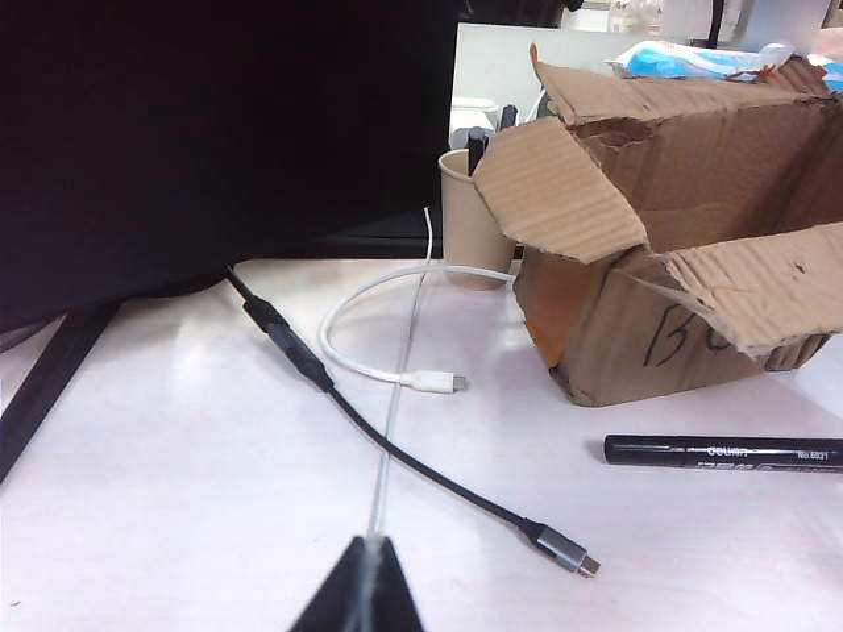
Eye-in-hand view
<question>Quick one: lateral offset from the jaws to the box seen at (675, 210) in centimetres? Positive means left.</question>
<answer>-16.4</answer>
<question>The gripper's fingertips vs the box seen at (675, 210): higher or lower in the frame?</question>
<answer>lower</answer>
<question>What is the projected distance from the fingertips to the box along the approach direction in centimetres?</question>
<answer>31.2</answer>
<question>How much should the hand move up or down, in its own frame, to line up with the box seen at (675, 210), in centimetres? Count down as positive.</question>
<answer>4.8</answer>
